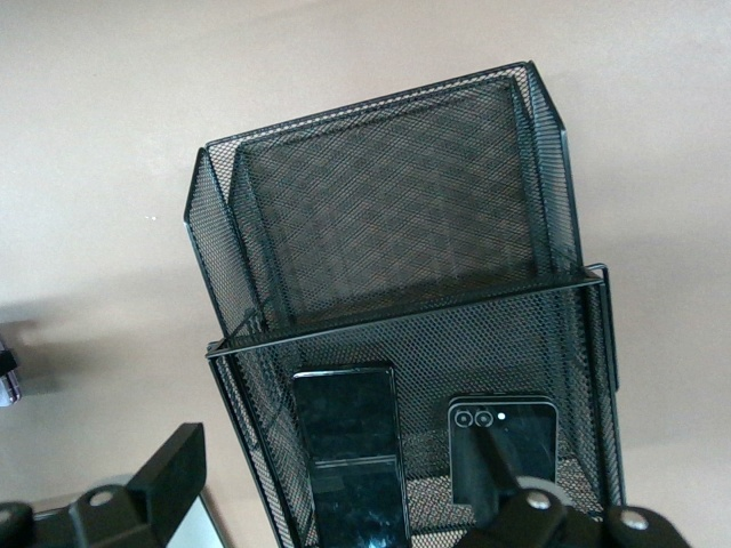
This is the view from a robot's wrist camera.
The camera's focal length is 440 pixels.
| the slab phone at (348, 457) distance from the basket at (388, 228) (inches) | 7.8 |
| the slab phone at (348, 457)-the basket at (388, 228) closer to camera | slab phone |
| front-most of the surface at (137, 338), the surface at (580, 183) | surface at (580, 183) |
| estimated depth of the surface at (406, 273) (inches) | 16.4 |
